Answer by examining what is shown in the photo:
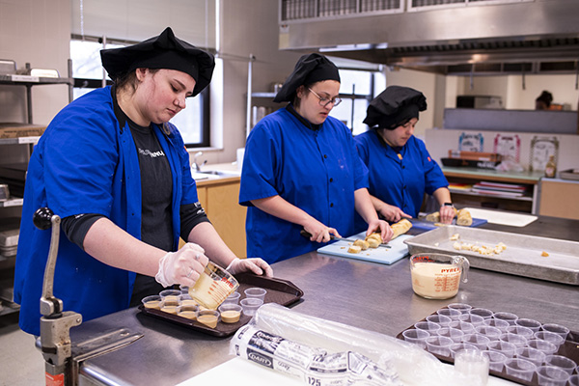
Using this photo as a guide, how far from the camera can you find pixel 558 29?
120 inches

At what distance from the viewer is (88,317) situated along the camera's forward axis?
167 centimetres

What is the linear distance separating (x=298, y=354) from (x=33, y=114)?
370 centimetres

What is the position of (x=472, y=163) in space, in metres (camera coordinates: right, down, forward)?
(1.89, -0.30, 5.52)

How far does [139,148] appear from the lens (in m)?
1.73

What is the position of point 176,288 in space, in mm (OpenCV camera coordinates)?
(-385, 323, 1809)

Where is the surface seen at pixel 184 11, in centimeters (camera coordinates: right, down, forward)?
(-104, -181, 531)

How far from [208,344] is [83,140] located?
27.1 inches

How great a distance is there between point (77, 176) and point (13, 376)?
2093mm

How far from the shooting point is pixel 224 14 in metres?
5.66

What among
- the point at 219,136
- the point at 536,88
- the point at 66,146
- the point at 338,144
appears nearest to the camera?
the point at 66,146

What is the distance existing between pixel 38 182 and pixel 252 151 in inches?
41.1

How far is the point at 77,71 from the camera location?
15.3 feet

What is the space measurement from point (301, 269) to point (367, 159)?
1301mm

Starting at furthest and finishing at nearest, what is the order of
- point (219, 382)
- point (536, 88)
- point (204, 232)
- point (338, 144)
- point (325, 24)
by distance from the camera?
point (536, 88), point (325, 24), point (338, 144), point (204, 232), point (219, 382)

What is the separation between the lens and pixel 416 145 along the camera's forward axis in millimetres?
3363

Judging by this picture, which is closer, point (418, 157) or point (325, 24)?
point (418, 157)

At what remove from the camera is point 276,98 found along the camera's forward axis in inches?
101

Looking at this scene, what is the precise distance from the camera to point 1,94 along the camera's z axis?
3.89 meters

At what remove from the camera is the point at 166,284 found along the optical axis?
1.38 m

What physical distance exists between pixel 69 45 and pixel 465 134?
3.97 meters

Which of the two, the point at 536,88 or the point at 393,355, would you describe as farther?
the point at 536,88

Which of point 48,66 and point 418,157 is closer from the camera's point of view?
point 418,157
